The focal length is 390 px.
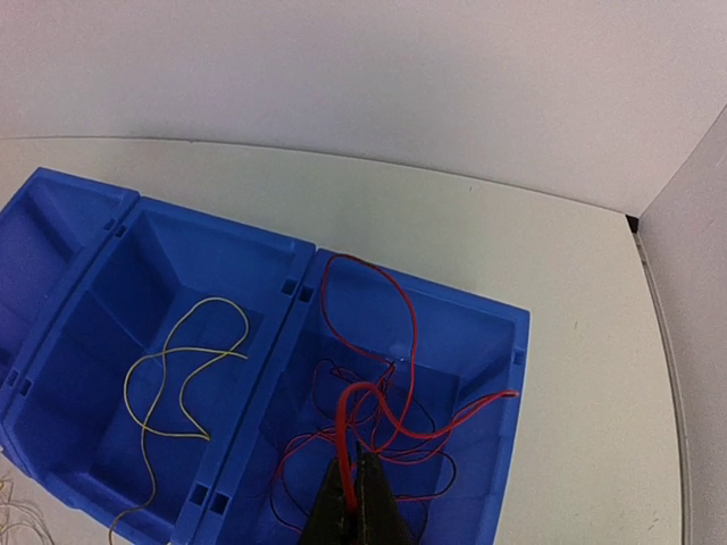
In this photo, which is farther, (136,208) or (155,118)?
(155,118)

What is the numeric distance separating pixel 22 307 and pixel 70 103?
12.57 inches

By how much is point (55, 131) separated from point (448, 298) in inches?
25.05

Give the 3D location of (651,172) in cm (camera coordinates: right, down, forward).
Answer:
(40.2, -13.7, 41.3)

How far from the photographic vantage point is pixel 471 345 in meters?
0.281

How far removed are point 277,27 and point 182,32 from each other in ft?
0.372

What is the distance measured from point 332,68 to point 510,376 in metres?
0.348

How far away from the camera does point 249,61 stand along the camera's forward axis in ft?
1.249

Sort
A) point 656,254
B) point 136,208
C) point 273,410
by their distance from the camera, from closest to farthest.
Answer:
point 273,410 → point 136,208 → point 656,254

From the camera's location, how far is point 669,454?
29.4 cm

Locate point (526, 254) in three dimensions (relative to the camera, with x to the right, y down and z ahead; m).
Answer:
(0.196, -0.021, 0.419)

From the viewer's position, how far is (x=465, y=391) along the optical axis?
308 mm

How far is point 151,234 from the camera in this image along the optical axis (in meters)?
0.288

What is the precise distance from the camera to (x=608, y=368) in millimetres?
348

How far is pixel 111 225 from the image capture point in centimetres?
26.1

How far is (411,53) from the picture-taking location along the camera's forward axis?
357mm

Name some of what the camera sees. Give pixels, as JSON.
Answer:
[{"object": "yellow cable", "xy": [182, 376]}]

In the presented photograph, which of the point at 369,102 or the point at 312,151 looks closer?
the point at 369,102
